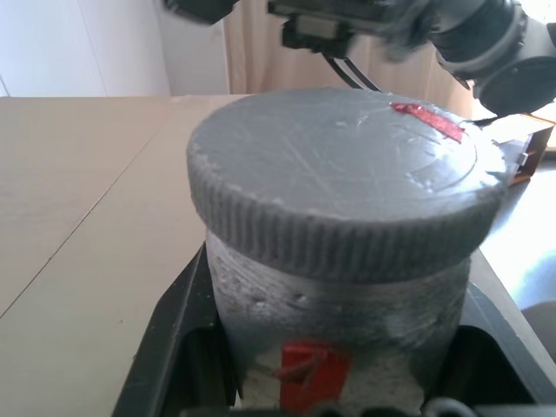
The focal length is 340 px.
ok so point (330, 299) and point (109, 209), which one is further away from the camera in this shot Point (109, 209).
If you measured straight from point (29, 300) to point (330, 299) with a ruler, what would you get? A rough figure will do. Approx. 30 centimetres.
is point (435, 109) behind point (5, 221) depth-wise No.
